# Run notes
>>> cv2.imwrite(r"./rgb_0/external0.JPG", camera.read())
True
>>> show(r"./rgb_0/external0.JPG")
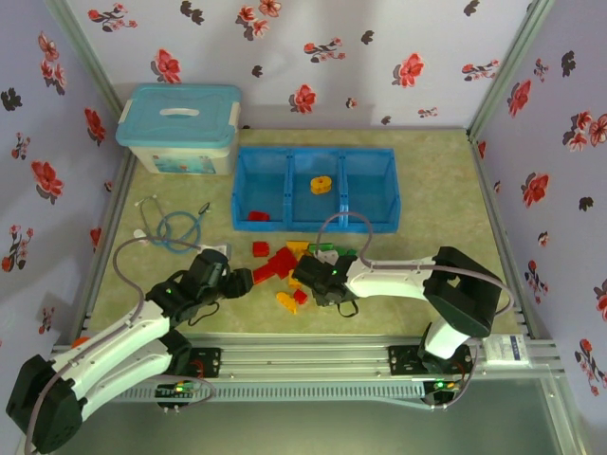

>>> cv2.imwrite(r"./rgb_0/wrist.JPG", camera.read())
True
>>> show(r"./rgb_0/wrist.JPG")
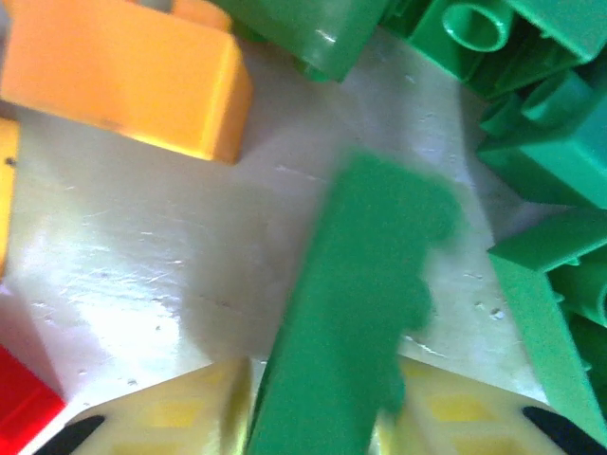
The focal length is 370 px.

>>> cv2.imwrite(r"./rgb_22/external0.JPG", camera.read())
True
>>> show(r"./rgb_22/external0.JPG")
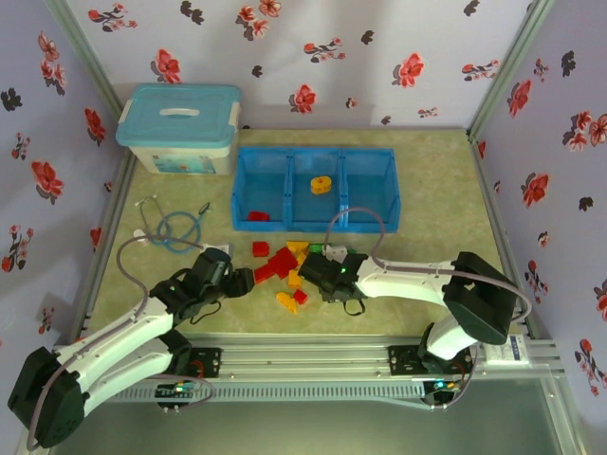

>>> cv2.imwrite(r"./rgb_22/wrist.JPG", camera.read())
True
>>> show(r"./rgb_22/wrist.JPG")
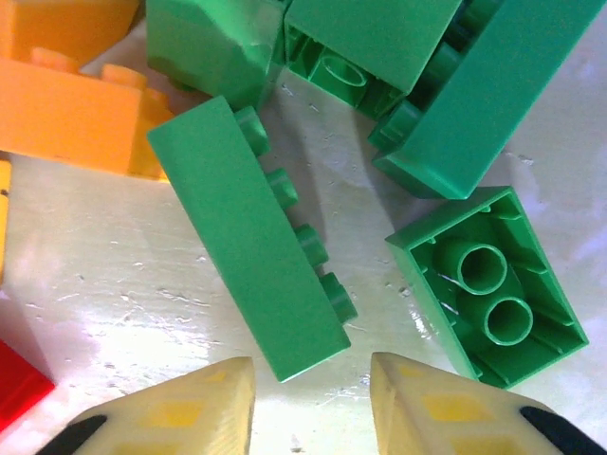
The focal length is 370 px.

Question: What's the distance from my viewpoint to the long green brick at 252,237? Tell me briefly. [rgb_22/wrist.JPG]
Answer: The long green brick at 252,237 sits about 8.3 cm away.

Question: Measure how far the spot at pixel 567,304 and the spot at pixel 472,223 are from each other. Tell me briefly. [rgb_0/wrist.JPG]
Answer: Just about 2.7 cm.

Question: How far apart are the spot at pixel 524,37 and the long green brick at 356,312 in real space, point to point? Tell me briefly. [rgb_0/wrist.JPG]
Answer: About 6.3 cm apart.

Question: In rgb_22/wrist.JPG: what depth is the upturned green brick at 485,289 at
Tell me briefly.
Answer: About 9.6 cm from the camera.

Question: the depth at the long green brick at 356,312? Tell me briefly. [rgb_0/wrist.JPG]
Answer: 7.4 cm or so.

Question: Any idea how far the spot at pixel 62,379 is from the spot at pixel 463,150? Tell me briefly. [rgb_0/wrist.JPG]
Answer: 11.6 cm or so.

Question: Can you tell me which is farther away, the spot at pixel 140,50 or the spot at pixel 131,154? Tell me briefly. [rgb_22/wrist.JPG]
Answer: My answer is the spot at pixel 140,50.

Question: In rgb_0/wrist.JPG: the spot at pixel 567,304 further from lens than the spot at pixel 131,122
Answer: yes

